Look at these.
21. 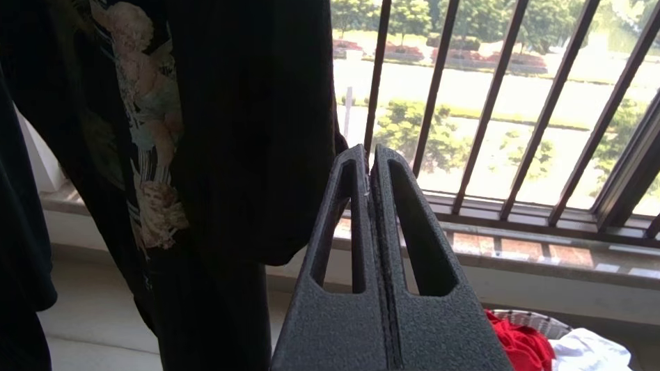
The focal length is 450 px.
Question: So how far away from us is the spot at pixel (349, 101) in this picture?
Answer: About 106.4 cm

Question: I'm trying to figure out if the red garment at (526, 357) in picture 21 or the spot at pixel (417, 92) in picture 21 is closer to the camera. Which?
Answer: The red garment at (526, 357) in picture 21

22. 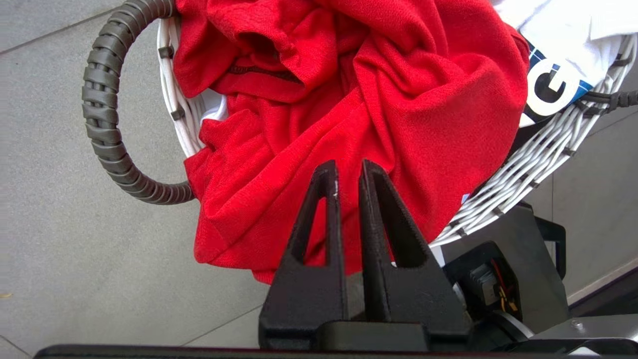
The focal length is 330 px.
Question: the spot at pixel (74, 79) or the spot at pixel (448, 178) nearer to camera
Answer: The spot at pixel (448, 178)

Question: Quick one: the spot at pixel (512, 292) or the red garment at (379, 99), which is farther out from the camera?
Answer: The spot at pixel (512, 292)

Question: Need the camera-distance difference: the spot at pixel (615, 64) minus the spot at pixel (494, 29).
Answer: About 10.8 cm

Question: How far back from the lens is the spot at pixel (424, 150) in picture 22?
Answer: About 15.8 cm

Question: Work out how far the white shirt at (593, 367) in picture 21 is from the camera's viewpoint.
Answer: About 87.1 cm

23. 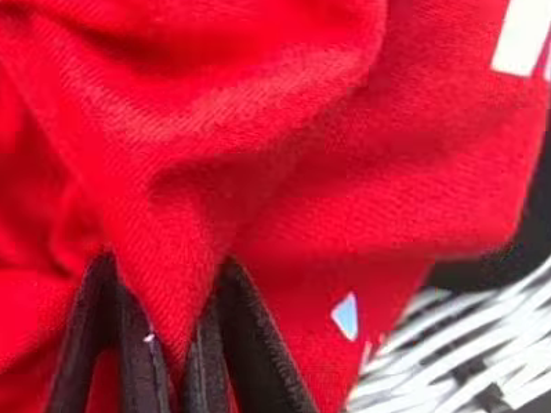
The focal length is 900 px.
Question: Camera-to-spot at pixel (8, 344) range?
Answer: About 12.7 cm

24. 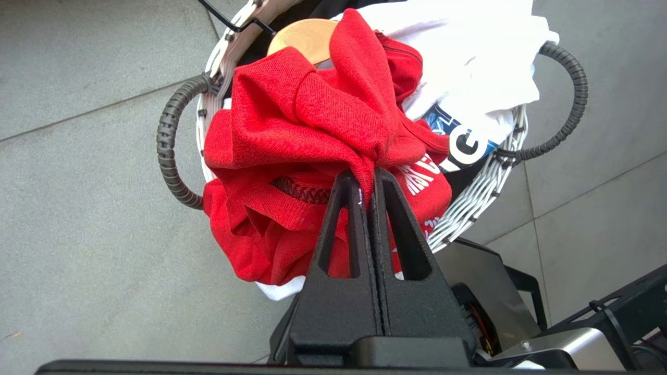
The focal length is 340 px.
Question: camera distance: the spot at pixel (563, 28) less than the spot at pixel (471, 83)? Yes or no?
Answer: No

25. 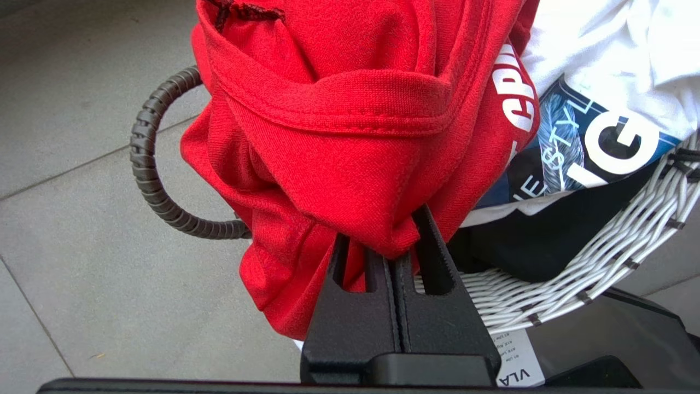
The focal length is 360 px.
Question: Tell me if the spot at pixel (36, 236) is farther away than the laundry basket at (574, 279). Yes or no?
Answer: Yes

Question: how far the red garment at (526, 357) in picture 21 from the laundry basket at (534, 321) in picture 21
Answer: About 19.3 cm

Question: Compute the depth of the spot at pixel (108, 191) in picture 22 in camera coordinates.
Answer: About 56.6 cm

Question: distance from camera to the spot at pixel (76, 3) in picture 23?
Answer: About 11.3 cm

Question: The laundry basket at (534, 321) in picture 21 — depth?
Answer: About 97.1 cm

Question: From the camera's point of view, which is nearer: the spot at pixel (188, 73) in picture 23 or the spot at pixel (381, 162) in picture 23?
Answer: The spot at pixel (188, 73) in picture 23

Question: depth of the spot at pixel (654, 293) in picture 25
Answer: About 64.2 cm

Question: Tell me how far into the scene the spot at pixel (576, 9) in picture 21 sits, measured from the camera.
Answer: About 86.8 cm

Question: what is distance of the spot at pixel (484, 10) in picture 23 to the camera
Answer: About 14.4 cm

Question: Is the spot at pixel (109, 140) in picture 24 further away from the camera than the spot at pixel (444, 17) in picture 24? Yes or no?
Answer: Yes

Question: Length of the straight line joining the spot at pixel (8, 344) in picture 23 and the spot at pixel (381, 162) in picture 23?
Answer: About 6.4 cm

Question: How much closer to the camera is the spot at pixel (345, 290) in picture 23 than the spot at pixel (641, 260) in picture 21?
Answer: 102.6 cm

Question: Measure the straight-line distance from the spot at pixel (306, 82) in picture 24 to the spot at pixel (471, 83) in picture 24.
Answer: About 31.2 cm

